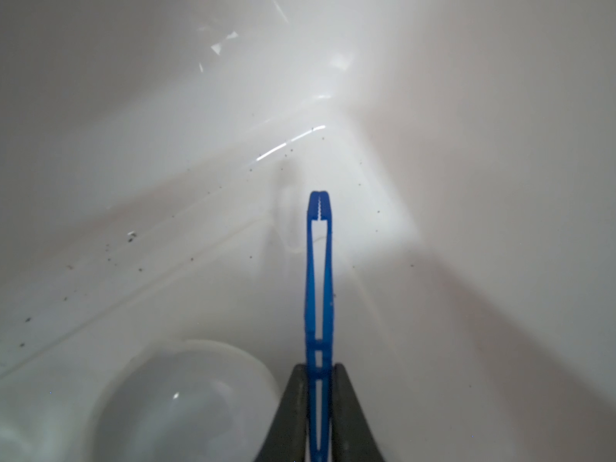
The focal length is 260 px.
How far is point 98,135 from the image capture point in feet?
0.346

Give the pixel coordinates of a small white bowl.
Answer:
[181,399]

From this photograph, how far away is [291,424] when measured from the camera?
0.067 metres

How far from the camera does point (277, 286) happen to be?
116mm

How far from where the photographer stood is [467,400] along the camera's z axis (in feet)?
0.420

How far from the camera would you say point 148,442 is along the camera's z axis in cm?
11.1

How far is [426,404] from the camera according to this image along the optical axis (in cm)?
12.5

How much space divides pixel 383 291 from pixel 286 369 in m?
0.055

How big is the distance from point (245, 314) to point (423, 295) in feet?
0.275

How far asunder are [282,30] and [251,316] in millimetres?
116

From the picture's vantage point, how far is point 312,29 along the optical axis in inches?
4.38

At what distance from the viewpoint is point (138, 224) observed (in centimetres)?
10.9

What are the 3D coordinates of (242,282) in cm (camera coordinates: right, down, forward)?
(-2.9, 2.1, 11.5)

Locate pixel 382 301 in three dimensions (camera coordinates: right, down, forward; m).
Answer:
(0.036, 0.031, 0.121)

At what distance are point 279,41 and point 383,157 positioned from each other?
0.213 feet

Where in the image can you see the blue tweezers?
(308, 280)
